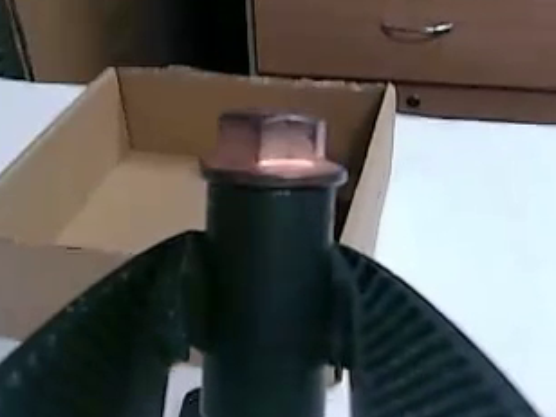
> Please tell me the depth of the box at column 26, row 257 as seen from the camera.
approximately 11.6 inches
> Please tell me the depth of point column 179, row 2 as seen from the camera.
approximately 61.1 inches
> Please tell me the depth of point column 495, row 100 as seen from the camera.
approximately 42.2 inches
> Please tell me the depth of the sleeved bolt at column 271, row 213 as seen from the camera.
approximately 4.9 inches
